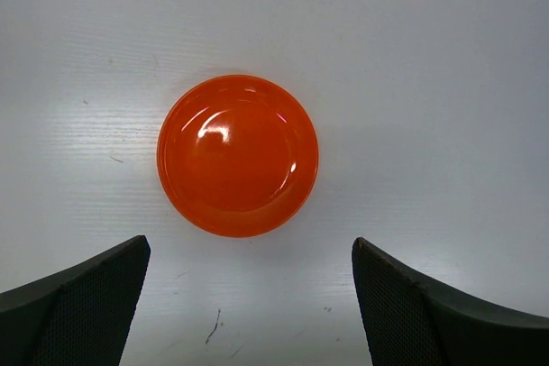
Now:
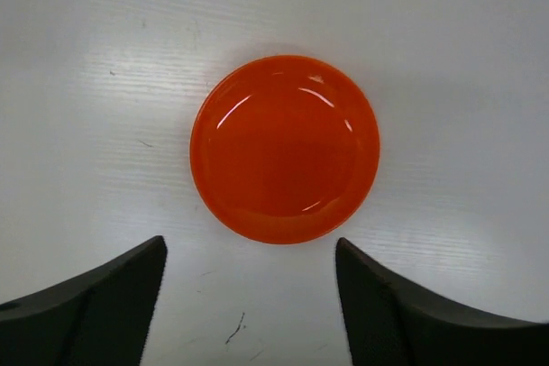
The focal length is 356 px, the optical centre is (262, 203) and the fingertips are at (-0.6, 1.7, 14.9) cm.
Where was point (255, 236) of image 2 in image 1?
[220, 231]
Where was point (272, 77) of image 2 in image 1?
[224, 93]
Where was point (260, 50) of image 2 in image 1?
[212, 73]
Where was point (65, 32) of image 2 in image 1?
[41, 71]
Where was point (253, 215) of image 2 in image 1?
[217, 212]
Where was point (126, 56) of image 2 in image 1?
[96, 87]
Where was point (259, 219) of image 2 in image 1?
[222, 216]
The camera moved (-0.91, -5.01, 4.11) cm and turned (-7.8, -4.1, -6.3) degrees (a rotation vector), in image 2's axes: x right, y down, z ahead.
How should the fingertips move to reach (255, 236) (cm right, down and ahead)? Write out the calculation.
Match in image 1: (220, 231)
Lens distortion: small
Without the rotation = (220, 231) rotated by (7.8, 4.1, 6.3) degrees = (246, 179)
Shift in y = 179 - 236 = -57 px
Pixels from centre = 179 - 203 = -24 px
Depth = (focal length × move down - pixels from centre × move ahead) / shift = (356 × (-5.01) - (-24) × 4.11) / (-57) = (-1783.56 - (-98.64)) / (-57) = -1684.92 / (-57) = 29.6 cm
Right of the camera = (x - centre x) × depth / focal length = (255 - 262) × 29.6 / 356 = -0.6 cm
Down from the camera = (y - centre y) × depth / focal length = (236 - 203) × 29.6 / 356 = 2.7 cm
Offset = (right, down, depth) - fingertips = (-0.6, 2.7, 29.6) - (-0.6, 1.7, 14.9) = (0.0, 1.0, 14.7) cm
Is that point where the fingertips would close? no
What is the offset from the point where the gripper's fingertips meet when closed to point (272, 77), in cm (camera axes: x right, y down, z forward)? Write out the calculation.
Match in image 1: (224, 93)
Lens distortion: small
Without the rotation = (224, 93) rotated by (7.8, 4.1, 6.3) degrees = (264, 36)
Shift in y = 36 - 77 = -41 px
Pixels from centre = 36 - 203 = -167 px
Depth = (focal length × move down - pixels from centre × move ahead) / shift = (356 × (-5.01) - (-167) × 4.11) / (-41) = (-1783.56 - (-686.37)) / (-41) = -1097.19 / (-41) = 26.8 cm
Right of the camera = (x - centre x) × depth / focal length = (272 - 262) × 26.8 / 356 = 0.8 cm
Down from the camera = (y - centre y) × depth / focal length = (77 - 203) × 26.8 / 356 = -9.5 cm
Offset = (right, down, depth) - fingertips = (0.8, -9.5, 26.8) - (-0.6, 1.7, 14.9) = (1.4, -11.2, 11.9) cm
Is that point where the fingertips would close? no
